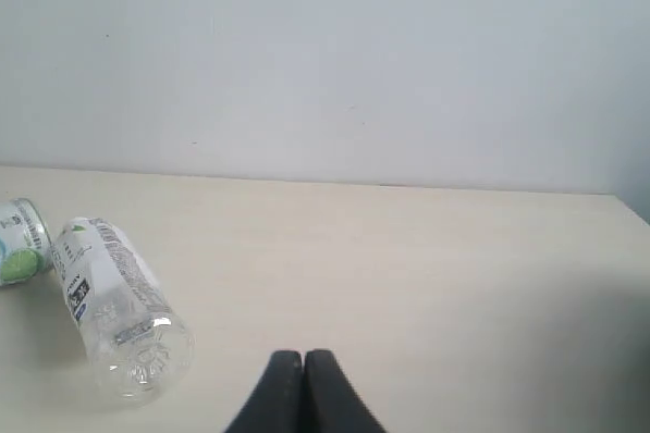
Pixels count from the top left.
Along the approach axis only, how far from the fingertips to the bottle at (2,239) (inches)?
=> 12.8 in
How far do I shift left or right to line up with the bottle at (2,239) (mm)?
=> 244 mm to the left
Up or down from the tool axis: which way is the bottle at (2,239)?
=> down
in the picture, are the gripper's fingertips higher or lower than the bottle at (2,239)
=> lower
